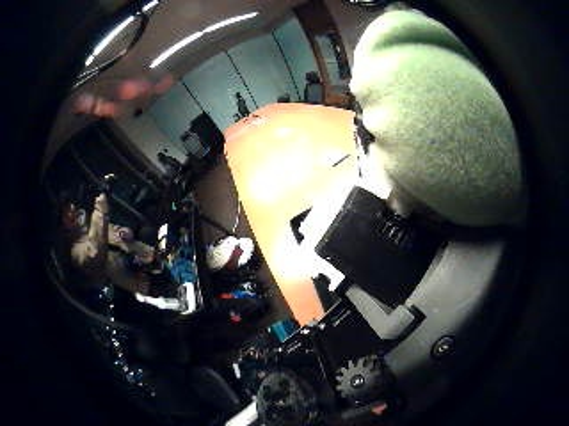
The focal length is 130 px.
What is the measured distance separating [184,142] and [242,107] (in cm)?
215.3

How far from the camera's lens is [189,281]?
615 mm

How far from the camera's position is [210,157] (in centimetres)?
338.3

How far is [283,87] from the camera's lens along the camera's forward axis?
3.692 metres

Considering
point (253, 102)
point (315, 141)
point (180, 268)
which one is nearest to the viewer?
point (180, 268)

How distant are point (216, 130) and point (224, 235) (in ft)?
9.737

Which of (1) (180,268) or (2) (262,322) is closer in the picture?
(1) (180,268)

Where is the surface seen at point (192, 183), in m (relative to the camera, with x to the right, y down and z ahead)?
(-2.589, -0.769, 3.398)

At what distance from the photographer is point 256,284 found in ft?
3.459

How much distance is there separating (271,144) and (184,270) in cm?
124.3

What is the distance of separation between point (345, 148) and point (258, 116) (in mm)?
1874

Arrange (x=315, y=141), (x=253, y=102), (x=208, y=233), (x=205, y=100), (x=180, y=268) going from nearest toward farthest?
(x=180, y=268)
(x=315, y=141)
(x=208, y=233)
(x=205, y=100)
(x=253, y=102)

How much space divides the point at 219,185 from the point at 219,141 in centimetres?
161.0

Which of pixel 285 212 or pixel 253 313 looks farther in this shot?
pixel 253 313

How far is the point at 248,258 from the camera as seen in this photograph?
1164 mm

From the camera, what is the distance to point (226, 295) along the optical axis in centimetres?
93.3

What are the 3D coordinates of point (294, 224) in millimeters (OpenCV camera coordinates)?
(33, 40, 369)

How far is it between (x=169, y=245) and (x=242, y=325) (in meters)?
1.039

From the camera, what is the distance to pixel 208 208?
2379mm

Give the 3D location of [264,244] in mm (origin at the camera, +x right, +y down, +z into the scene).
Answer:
(-94, 175, 673)

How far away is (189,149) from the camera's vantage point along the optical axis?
305.4 cm

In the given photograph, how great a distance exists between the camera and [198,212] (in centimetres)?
100.6

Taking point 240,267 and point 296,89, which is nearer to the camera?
point 240,267
